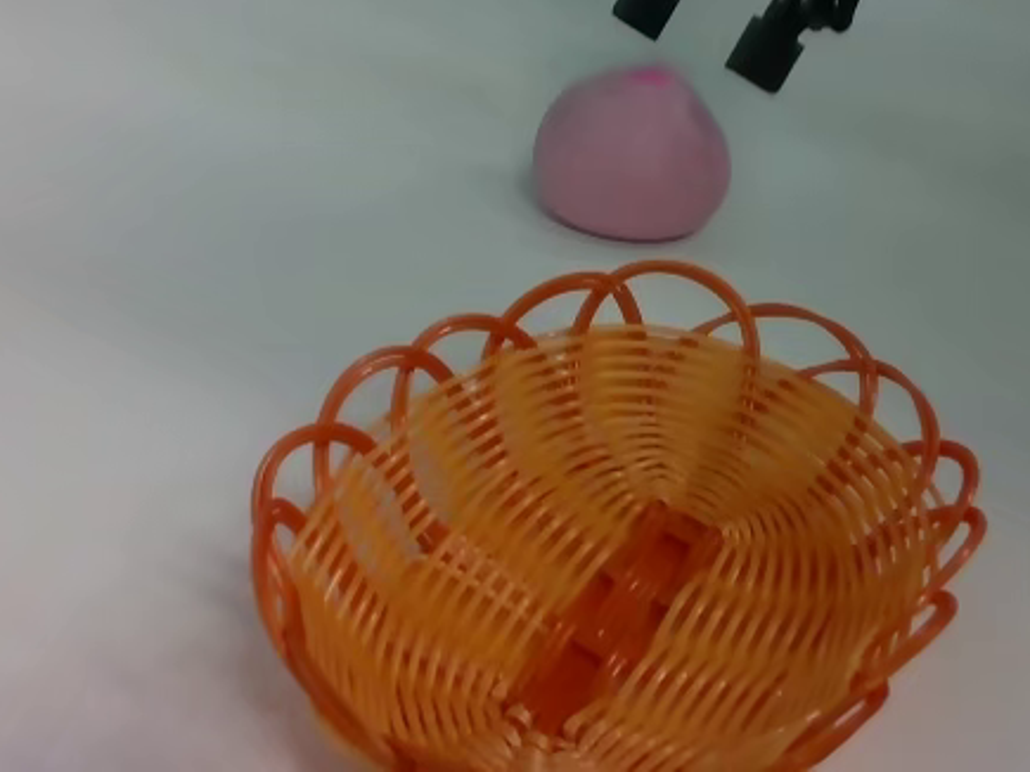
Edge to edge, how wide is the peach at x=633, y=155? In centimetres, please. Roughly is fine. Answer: 6 cm.
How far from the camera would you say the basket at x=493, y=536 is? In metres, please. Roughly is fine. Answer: 0.29 m.
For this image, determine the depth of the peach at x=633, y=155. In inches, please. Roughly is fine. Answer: 17 in.
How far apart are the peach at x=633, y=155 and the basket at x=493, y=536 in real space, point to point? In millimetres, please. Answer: 162 mm.
